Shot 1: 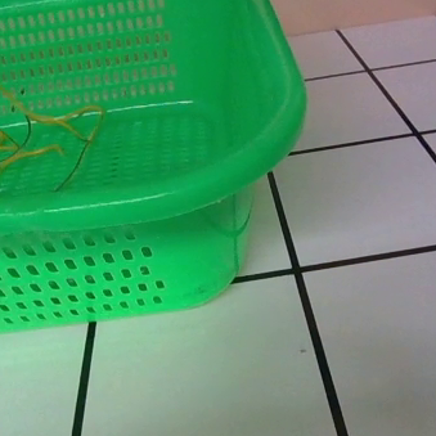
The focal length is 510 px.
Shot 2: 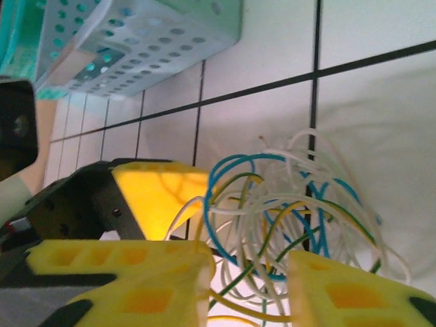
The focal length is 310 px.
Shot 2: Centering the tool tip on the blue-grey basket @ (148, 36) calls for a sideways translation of 2.3 in to the left.
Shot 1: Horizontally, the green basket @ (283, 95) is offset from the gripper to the right.
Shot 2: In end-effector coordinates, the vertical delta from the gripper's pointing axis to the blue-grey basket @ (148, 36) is 2.1 in up.
